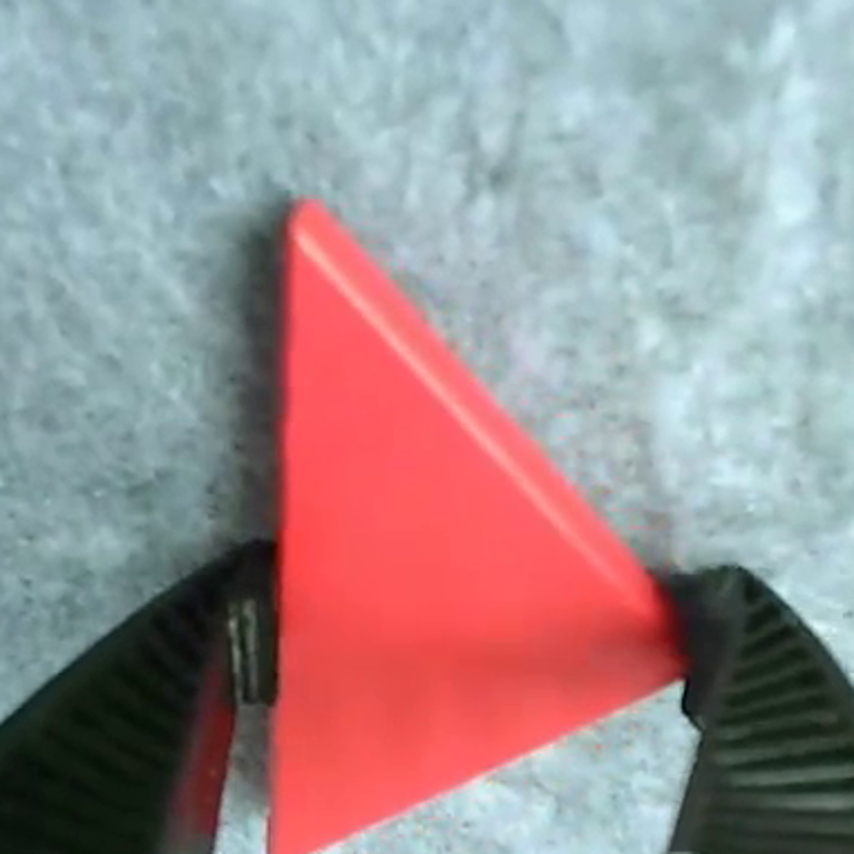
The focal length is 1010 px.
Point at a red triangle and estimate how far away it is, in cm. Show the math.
Pixel: (470, 620)
Edges: (282, 533), (622, 544)
Size in pixels = sqrt((622 - 282)^2 + (544 - 533)^2) = 340 px
Actual size ≈ 3.6 cm
Depth = focal length * actual size / size in pixels = 1010 * 3.6 / 340 = 10.7 cm
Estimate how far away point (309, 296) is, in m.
0.094
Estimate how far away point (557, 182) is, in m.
0.094
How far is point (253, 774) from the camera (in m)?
0.140
